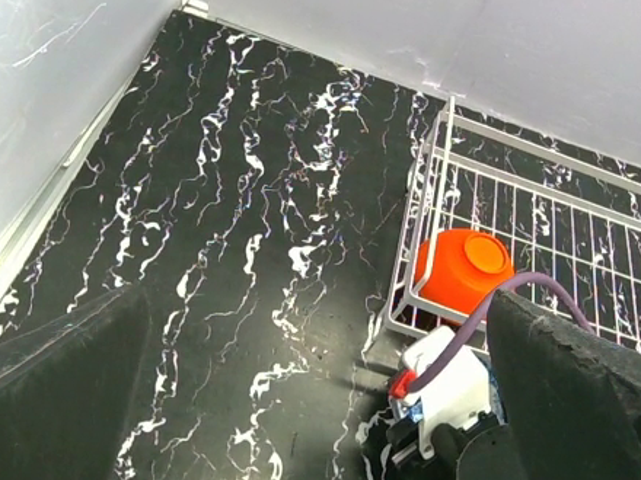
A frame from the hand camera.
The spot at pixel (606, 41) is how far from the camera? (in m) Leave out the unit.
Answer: 0.750
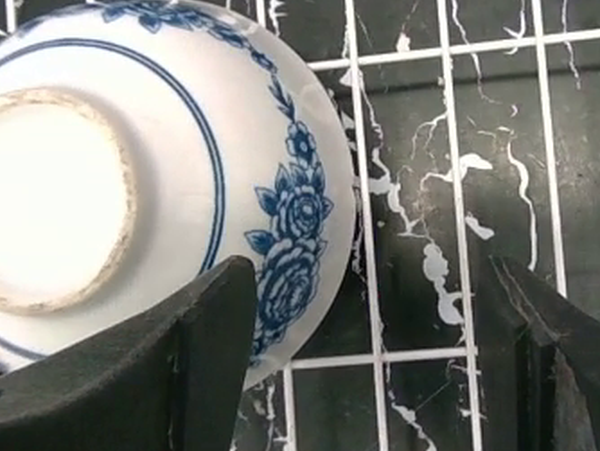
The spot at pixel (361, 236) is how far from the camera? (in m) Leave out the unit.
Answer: 0.244
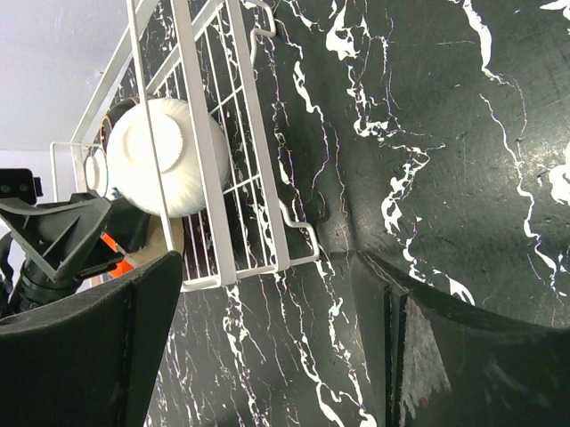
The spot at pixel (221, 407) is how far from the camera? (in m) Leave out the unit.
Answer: 0.489
